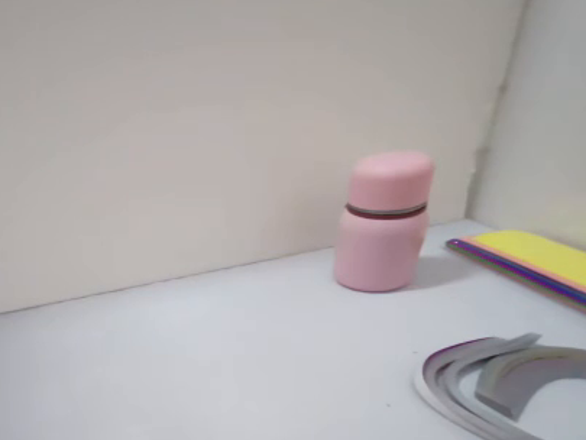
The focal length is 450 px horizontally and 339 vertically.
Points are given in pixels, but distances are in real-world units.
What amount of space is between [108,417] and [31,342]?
160mm

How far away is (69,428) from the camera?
276 millimetres

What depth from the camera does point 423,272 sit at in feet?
1.806

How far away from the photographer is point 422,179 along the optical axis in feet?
1.523

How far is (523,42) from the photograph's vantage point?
0.601 metres

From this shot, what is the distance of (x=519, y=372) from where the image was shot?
0.373 metres

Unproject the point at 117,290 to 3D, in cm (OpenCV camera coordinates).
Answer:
(-20.6, 10.5, 50.0)

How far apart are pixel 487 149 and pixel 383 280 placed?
273 mm

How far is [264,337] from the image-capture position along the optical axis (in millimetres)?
416

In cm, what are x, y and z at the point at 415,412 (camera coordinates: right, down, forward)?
(8.9, 18.3, 32.1)

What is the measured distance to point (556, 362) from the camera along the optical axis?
0.388 meters

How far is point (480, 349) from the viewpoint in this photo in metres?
0.387

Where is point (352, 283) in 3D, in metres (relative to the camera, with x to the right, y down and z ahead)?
(0.060, 0.092, 0.509)

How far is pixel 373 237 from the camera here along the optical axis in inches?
18.99
